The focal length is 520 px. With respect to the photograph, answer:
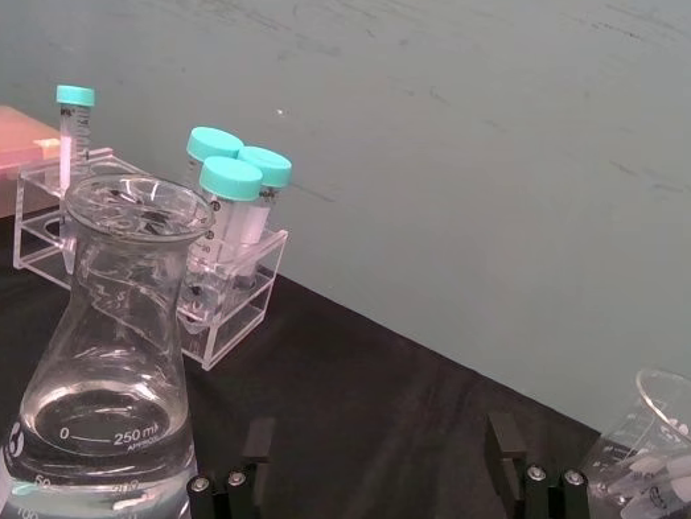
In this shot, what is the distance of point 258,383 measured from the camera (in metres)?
0.344

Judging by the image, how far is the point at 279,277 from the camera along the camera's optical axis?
1.432 feet

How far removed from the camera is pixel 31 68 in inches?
32.33

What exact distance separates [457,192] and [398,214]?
8.6 centimetres

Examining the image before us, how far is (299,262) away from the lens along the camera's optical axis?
2.569 ft

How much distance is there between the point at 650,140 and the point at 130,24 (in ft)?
2.304

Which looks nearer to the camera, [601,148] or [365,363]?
[365,363]

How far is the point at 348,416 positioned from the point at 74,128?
258 mm

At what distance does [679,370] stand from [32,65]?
40.92 inches

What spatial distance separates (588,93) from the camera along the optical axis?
57.9 centimetres

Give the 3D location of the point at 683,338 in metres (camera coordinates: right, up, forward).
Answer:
(0.416, -0.098, 0.639)

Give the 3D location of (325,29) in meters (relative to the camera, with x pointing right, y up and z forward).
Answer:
(-0.025, 0.291, 0.649)

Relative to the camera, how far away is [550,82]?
1.929ft

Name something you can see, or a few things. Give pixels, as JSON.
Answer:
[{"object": "beaker", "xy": [109, 404]}]

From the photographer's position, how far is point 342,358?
387mm

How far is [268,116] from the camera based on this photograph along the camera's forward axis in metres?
0.716

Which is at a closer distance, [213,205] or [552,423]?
[213,205]
